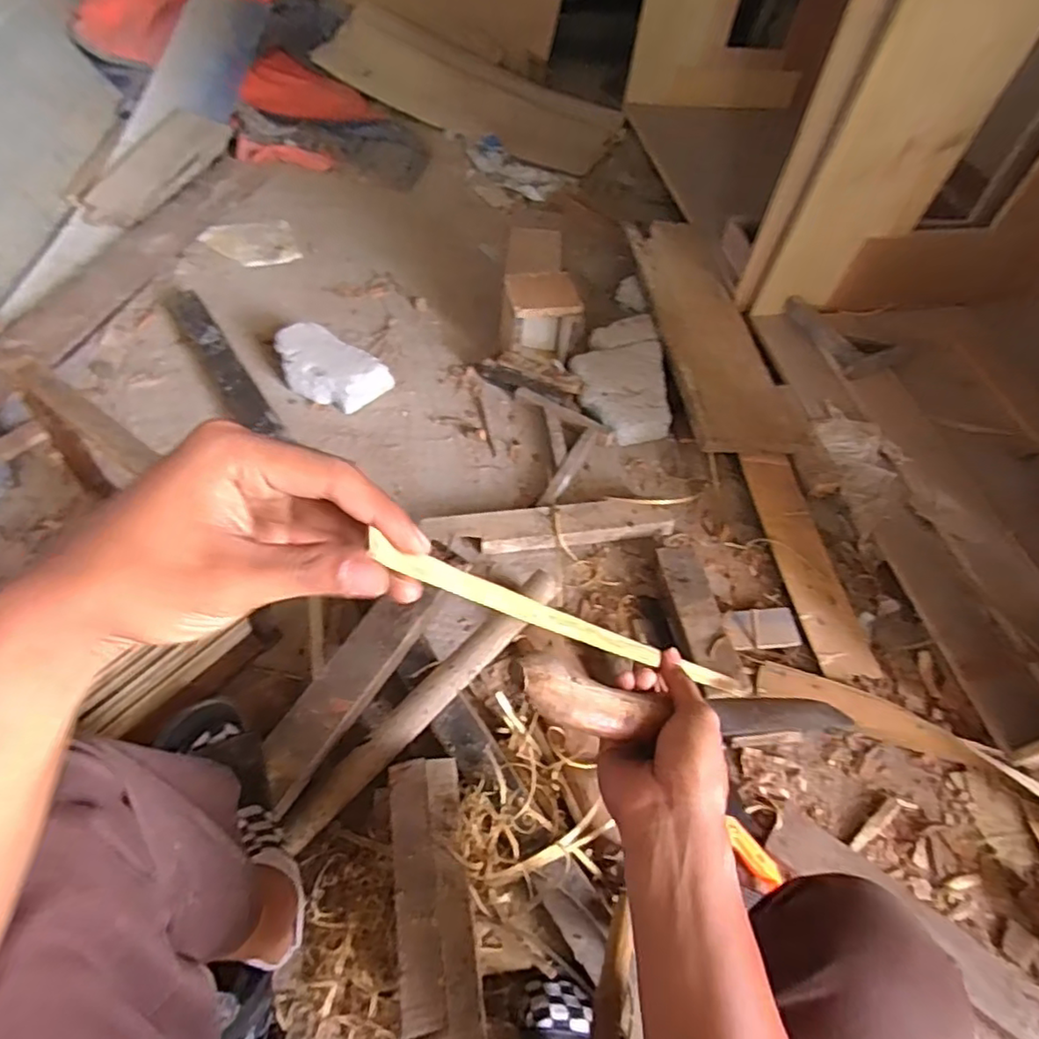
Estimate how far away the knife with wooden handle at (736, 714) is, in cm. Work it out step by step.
Opposite edges: (521, 671), (851, 729)
Actual span ≈ 25.7 cm
Apparent span = √((851 - 521)² + (729 - 671)²) = 335 px
Focal length ≈ 630 px
Distance from the camera = focal length × actual span / apparent span = 630 × 25.7 / 335 = 48.3 cm
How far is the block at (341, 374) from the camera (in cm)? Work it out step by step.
Opposite edges: (275, 334), (382, 396)
Actual span ≈ 22.9 cm
Apparent span = √((382 - 275)² + (396 - 334)²) = 124 px
Distance from the camera = focal length × actual span / apparent span = 630 × 22.9 / 124 = 116.3 cm
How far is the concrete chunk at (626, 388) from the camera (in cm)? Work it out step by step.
Opposite edges: (604, 326), (640, 444)
Actual span ≈ 23.8 cm
Apparent span = √((640 - 604)² + (444 - 326)²) = 123 px
Distance from the camera = focal length × actual span / apparent span = 630 × 23.8 / 123 = 121.9 cm
